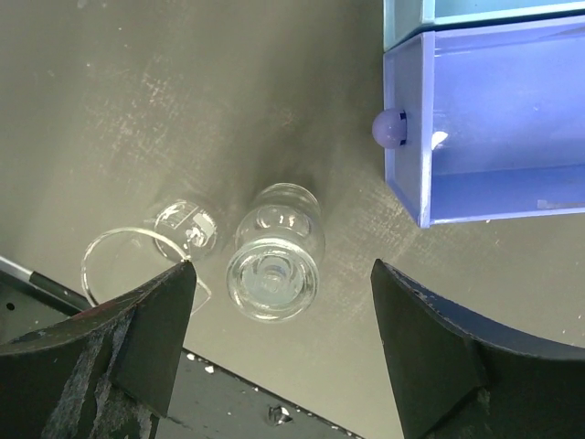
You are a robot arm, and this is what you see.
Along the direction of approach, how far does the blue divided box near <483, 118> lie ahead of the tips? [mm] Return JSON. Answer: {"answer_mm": 94}
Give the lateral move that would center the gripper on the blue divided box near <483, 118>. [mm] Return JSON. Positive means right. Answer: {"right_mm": 113}
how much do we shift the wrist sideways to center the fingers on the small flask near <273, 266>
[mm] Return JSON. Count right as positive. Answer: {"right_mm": -4}
